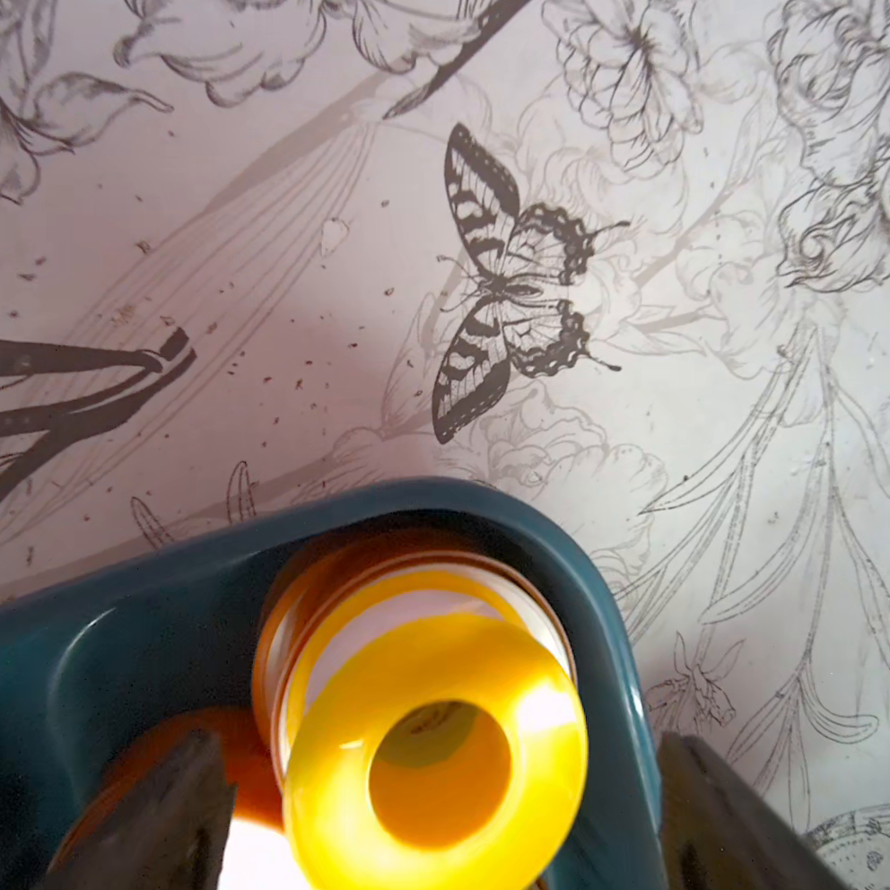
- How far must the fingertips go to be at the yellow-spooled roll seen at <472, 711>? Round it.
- 2 cm
